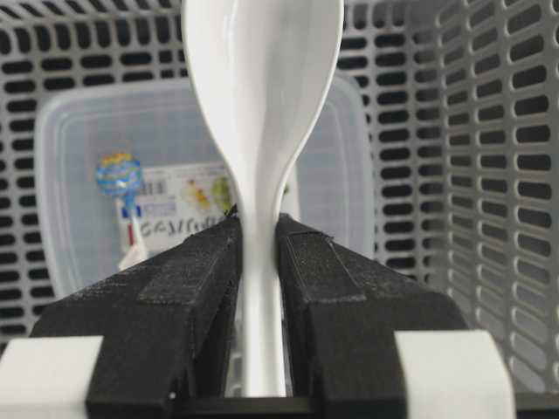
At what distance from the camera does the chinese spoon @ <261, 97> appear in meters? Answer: 0.170 m.
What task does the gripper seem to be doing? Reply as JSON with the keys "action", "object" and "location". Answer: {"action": "holding, either picking up or placing", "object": "white spoon", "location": "above a clear plastic container in a grey basket"}
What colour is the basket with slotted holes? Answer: Grey
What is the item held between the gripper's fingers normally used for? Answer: Scooping and eating food
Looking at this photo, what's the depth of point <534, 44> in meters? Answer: 0.329 m.
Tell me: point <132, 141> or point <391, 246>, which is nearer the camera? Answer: Point <132, 141>.
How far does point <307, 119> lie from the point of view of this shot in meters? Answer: 0.166 m.
